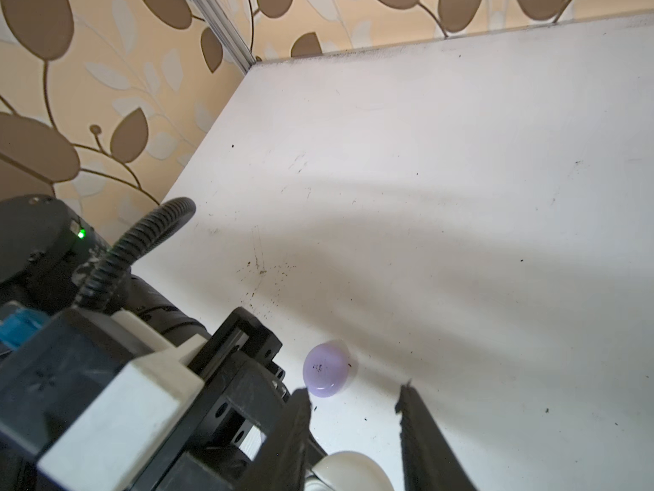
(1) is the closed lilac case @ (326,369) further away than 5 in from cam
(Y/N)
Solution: Y
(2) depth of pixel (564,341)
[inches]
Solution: 9.0 in
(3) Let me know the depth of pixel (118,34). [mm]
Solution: 574 mm
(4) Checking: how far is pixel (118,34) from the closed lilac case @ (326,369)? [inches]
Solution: 27.1 in
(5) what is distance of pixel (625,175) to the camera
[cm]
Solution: 25.6 cm
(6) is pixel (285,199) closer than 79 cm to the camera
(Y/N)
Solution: Y
